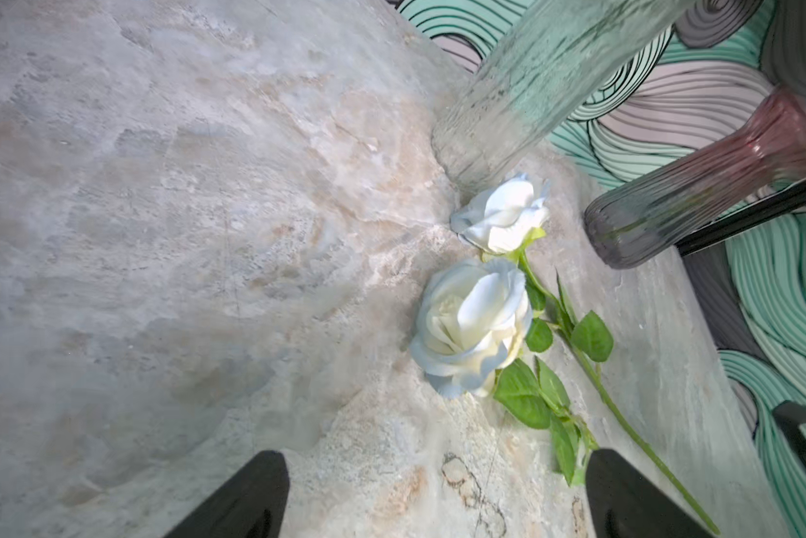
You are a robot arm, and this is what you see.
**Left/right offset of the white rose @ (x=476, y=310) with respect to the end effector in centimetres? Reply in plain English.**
Roughly 2.2 cm to the right for the white rose @ (x=476, y=310).

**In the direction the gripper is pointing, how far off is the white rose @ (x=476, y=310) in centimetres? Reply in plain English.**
Still 9.3 cm.

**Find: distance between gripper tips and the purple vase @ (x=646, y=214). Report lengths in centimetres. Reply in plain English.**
Around 42.6 cm to the purple vase @ (x=646, y=214).

